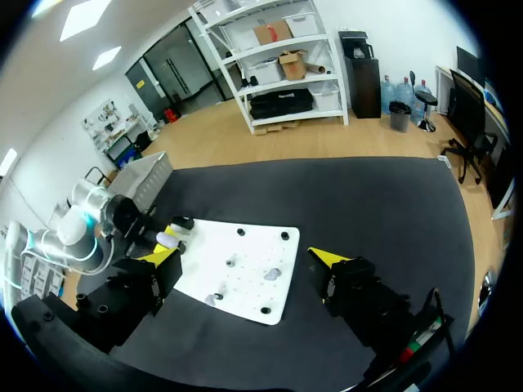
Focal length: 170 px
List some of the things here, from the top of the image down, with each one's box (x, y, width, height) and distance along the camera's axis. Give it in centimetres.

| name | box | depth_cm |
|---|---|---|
| cardboard box | [279, 50, 28, 30] | 122.0 |
| white plastic bin | [248, 57, 36, 28] | 135.7 |
| white metal shelf | [238, 72, 99, 24] | 128.2 |
| white plastic bin | [308, 82, 33, 30] | 143.8 |
| black fabric bag | [250, 89, 63, 30] | 175.4 |
| white metal shelf | [252, 109, 92, 18] | 163.0 |
| white plastic bin | [109, 152, 64, 60] | 67.2 |
| white pegboard | [174, 220, 126, 105] | 25.6 |

